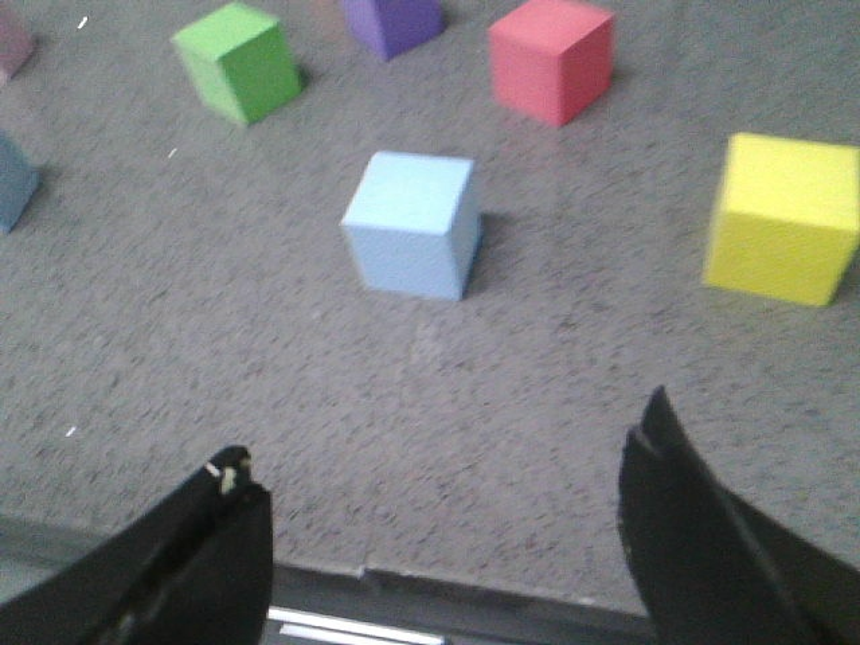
Q1. Could you work out how far sideways the hand has to go to line up with the top block seen at (551,46)?
A: 7.6 centimetres to the left B: 7.6 centimetres to the right
A1. B

Q2. What's the gripper-frame vertical offset between the gripper's line and the top block seen at (551,46)?
A: 7.8 centimetres down B: 7.8 centimetres up
A2. B

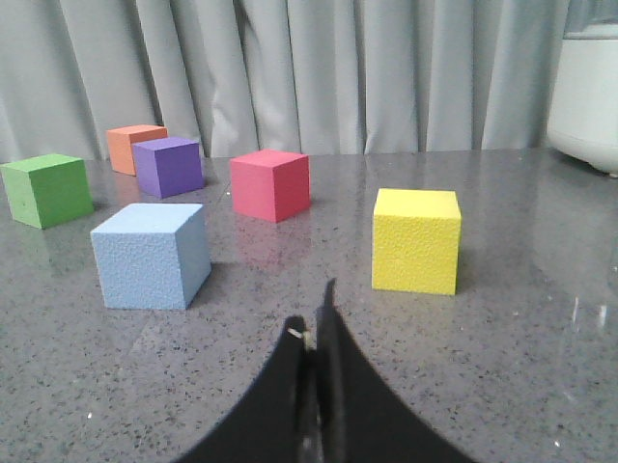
Q3. Could you work out how far sideways the hand has to go to line up with the top block seen at (268,177)?
A: 4.3 centimetres to the right B: 4.3 centimetres to the left
A3. B

